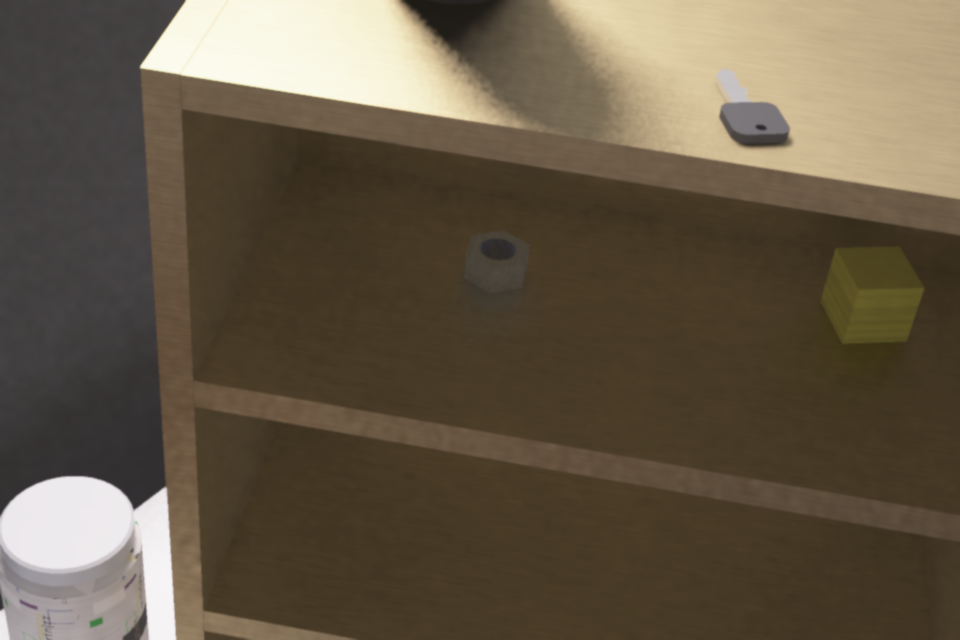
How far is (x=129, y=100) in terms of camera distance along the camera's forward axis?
3.618 ft

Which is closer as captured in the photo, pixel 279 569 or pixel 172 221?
pixel 172 221

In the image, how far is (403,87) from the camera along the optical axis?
0.53 m

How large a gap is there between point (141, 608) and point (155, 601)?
11.8cm

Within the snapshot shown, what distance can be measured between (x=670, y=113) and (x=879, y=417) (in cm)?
17.7

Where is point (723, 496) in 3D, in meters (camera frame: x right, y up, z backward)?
(0.095, -0.069, -0.599)

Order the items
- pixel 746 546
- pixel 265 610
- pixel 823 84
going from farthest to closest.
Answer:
pixel 746 546, pixel 265 610, pixel 823 84

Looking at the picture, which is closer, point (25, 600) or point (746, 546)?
point (746, 546)

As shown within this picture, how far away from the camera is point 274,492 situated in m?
0.76

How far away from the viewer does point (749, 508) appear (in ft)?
2.54

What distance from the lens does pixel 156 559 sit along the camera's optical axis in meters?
1.10

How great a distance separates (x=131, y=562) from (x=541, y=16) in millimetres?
489

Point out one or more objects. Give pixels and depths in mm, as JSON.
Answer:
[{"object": "jar", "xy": [72, 563], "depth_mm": 890}, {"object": "nut", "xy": [496, 261], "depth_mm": 664}]

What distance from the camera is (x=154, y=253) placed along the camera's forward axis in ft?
1.87

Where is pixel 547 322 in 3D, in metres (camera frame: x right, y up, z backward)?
(0.029, -0.001, -0.656)

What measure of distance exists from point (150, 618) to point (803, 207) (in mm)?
683

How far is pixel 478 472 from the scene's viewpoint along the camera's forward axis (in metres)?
0.78

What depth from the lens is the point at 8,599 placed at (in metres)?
0.92
